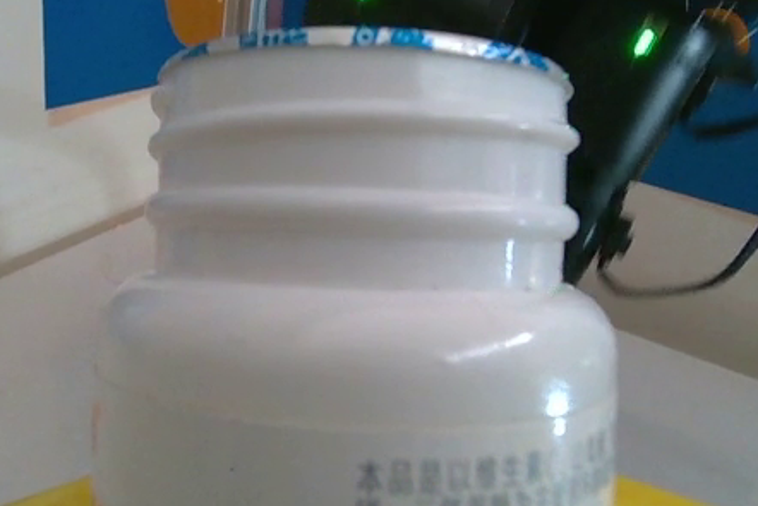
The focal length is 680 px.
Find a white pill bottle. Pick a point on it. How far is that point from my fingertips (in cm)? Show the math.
Where the fingertips would meet: at (334, 485), depth ≈ 9.4 cm
White pill bottle: at (354, 407), depth ≈ 4.3 cm
Forward = object depth - fingertip depth = 4.3 - 9.4 = -5.1 cm
Right of the fingertips ≈ 0.0 cm
Down from the fingertips ≈ -2.4 cm
Distance = sqrt(forward^2 + right^2 + down^2) = sqrt((-5.1)^2 + 0.0^2 + (-2.4)^2) = 5.6 cm
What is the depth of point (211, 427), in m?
0.045
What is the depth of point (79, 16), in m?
0.574
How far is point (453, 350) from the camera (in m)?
0.045
